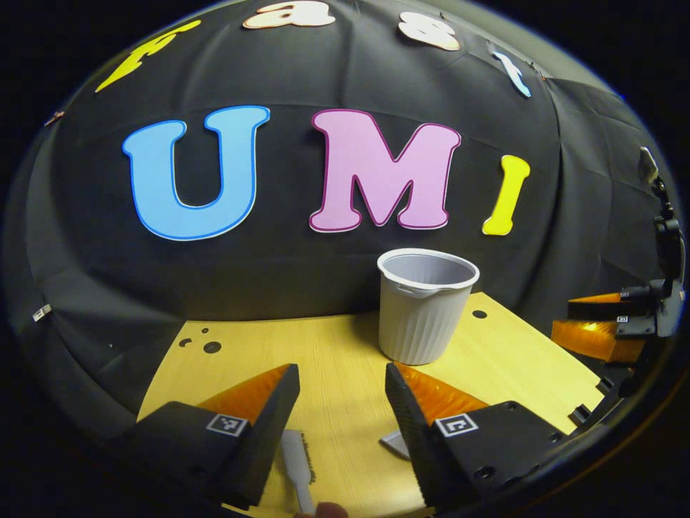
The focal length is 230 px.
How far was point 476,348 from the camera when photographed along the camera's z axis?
0.465 m

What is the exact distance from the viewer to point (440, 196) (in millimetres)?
442

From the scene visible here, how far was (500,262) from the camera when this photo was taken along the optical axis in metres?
0.599

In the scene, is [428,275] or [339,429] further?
[428,275]

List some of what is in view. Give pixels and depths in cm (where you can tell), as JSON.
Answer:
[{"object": "small broom", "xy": [299, 460]}, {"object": "wooden desktop", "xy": [343, 344], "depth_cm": 51.1}, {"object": "dustpan", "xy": [395, 444]}, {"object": "garbage bin", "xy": [424, 306], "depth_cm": 35.8}]

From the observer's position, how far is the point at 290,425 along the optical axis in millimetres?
285

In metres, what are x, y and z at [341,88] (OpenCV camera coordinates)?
(-0.005, -0.349, 0.307)

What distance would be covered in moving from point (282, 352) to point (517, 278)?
0.816 metres

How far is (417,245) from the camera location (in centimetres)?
48.8

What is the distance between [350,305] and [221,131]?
48.8 cm

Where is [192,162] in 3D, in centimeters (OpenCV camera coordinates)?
(-26.2, -19.1, 30.2)

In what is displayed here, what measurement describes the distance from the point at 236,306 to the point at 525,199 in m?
0.862

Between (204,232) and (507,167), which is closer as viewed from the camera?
(204,232)

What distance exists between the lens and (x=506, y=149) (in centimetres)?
43.9

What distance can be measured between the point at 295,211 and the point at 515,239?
65.3 centimetres

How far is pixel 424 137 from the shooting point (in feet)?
1.250

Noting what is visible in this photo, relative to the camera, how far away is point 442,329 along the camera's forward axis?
1.250ft
